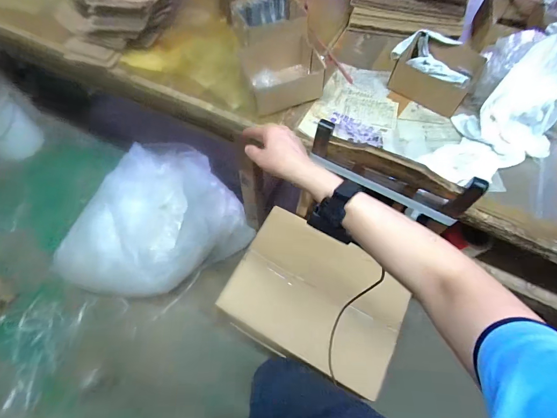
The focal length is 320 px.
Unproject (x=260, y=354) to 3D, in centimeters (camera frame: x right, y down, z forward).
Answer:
(-7.7, 60.8, 131.3)

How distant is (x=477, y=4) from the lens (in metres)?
1.086

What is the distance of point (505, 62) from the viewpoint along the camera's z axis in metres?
0.785

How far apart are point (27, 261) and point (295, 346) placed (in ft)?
4.967

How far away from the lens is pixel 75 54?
0.977 meters

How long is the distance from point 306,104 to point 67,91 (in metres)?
1.649

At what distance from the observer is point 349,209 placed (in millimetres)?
396

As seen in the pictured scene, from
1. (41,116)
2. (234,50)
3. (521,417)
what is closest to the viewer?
(521,417)

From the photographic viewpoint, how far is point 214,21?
1009 millimetres

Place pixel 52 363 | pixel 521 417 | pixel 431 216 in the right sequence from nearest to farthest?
pixel 521 417, pixel 431 216, pixel 52 363

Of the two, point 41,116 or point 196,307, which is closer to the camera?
point 196,307

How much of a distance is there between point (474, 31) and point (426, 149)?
1.864ft

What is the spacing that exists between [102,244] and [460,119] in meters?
1.429

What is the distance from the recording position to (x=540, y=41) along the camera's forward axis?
799mm

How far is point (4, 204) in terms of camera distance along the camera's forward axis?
172.4cm

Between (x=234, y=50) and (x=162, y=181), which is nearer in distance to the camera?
(x=234, y=50)

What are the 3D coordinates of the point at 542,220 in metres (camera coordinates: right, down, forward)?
(0.598, 0.025, 0.722)

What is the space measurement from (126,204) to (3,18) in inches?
34.86

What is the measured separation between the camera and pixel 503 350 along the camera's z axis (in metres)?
0.240

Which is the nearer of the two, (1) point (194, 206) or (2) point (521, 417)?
(2) point (521, 417)

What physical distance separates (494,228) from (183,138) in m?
1.423

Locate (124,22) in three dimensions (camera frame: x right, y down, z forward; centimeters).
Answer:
(-44.0, -53.2, 89.6)

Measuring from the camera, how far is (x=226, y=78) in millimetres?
898
